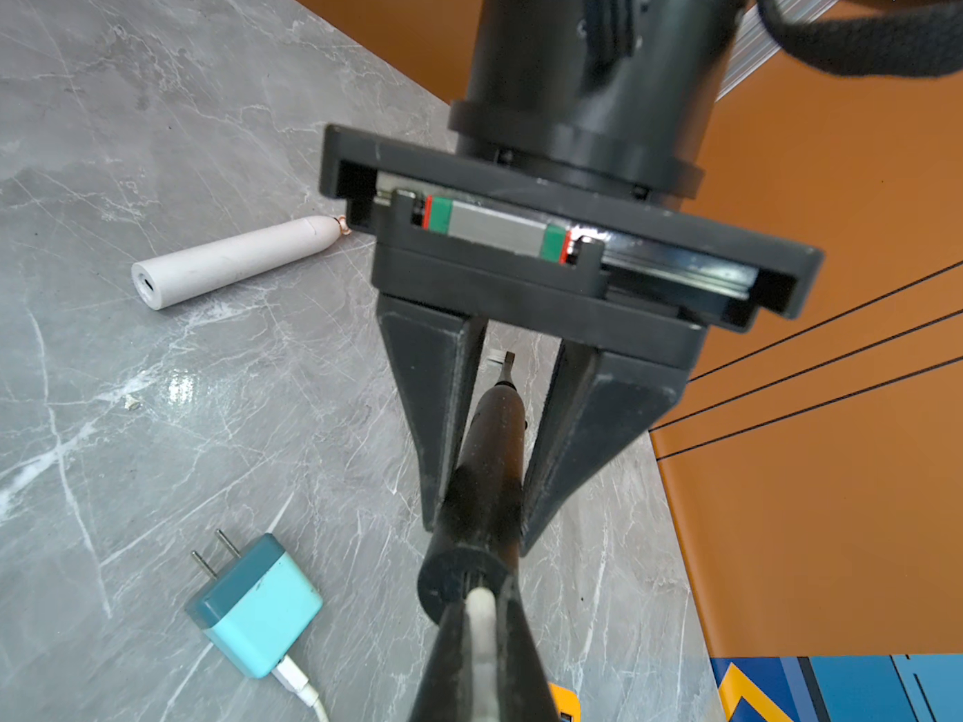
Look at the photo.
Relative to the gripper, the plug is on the left.
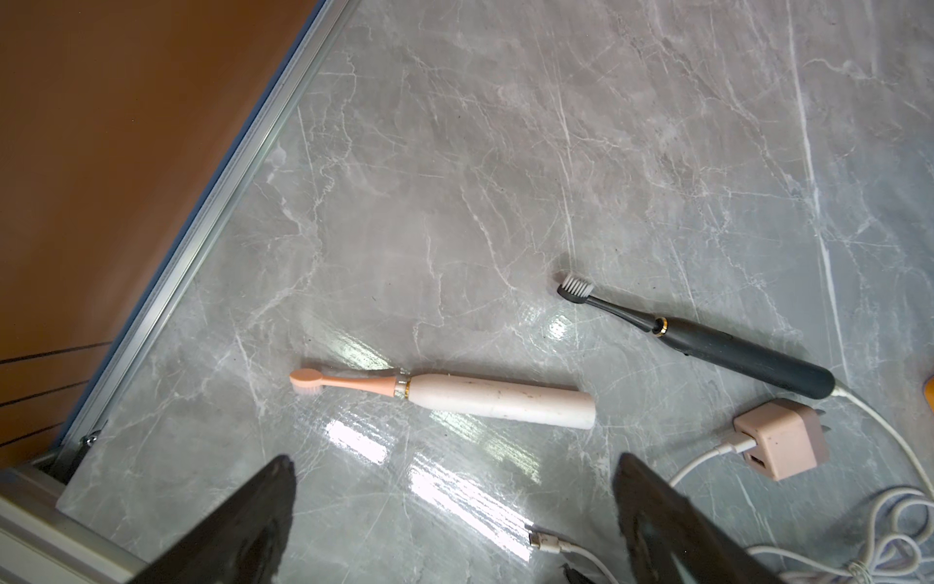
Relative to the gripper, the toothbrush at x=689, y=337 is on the right.
